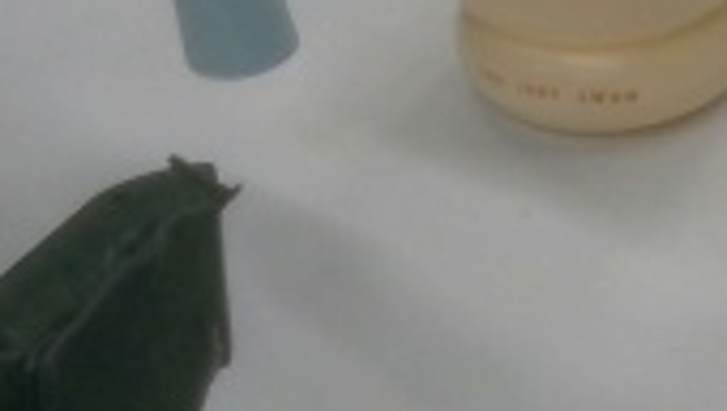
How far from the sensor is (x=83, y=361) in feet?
0.24

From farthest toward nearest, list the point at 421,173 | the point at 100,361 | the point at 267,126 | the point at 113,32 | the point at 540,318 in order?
the point at 113,32, the point at 267,126, the point at 421,173, the point at 540,318, the point at 100,361

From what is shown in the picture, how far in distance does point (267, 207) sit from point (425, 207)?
51 mm

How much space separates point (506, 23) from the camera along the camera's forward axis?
0.27 m

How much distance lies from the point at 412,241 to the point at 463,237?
1.5 cm

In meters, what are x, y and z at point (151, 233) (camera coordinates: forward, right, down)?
(0.085, -0.018, 0.002)

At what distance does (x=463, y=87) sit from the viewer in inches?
12.69

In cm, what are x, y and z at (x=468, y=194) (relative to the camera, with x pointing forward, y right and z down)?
(28.0, 3.3, -0.3)

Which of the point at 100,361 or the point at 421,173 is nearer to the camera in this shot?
the point at 100,361

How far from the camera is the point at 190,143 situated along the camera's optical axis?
33.3 cm

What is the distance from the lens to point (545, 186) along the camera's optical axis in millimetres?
275

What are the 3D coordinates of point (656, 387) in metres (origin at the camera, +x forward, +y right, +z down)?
(0.214, 0.069, 0.043)

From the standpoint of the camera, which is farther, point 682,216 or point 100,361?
point 682,216

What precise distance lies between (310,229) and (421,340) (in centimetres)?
5.9

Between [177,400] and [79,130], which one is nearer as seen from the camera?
[177,400]

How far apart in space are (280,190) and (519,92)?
8.2cm

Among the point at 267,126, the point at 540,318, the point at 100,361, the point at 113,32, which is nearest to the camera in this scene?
the point at 100,361

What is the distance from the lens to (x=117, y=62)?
1.276ft

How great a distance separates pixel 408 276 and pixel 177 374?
17.6cm

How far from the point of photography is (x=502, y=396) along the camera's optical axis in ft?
0.73

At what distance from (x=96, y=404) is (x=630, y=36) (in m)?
0.22

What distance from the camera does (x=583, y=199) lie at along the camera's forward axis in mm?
267

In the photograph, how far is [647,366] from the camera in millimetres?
219
